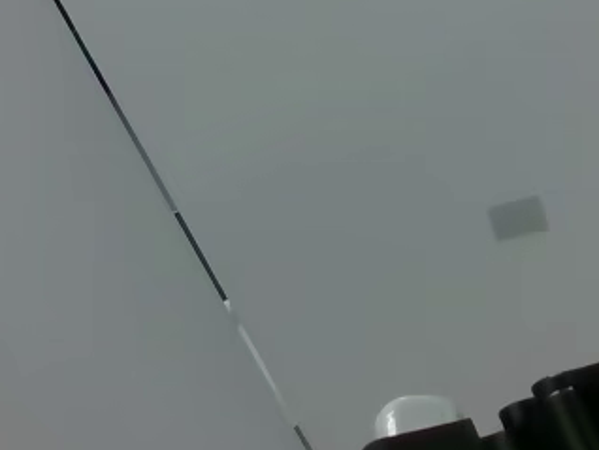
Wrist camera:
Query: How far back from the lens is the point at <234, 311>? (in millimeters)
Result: Around 731 mm.
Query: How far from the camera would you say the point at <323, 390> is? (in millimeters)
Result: Around 720 mm.
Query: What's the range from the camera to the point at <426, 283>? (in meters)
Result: Around 0.684 m.
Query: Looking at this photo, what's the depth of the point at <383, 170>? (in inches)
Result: Around 26.8 in.
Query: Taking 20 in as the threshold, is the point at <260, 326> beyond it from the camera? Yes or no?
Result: Yes.
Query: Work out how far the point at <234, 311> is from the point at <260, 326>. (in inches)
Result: Around 0.8 in.
